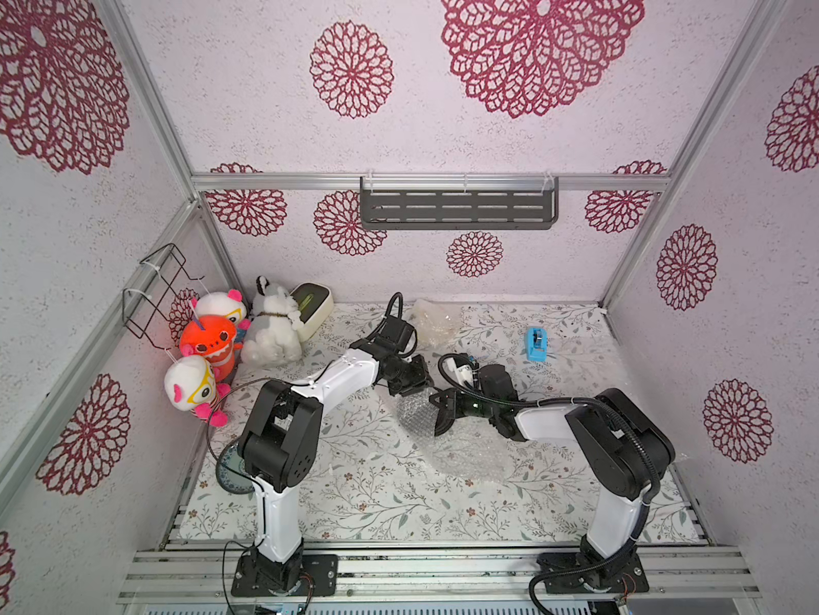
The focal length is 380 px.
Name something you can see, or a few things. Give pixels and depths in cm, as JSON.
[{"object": "white plush with yellow glasses", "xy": [190, 383], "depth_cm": 82.0}, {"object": "blue tape dispenser", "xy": [537, 339], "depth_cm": 110.2}, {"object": "orange red plush toy", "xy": [210, 337], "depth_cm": 90.7}, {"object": "grey white husky plush", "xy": [273, 337], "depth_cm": 100.3}, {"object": "white pink plush toy top", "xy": [230, 304], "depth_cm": 96.0}]
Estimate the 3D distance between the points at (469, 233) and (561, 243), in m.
0.280
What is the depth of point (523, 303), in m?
1.252
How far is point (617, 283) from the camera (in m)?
1.199
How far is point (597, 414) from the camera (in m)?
0.541
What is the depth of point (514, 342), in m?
1.147
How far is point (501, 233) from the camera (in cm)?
109.5
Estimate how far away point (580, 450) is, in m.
0.554
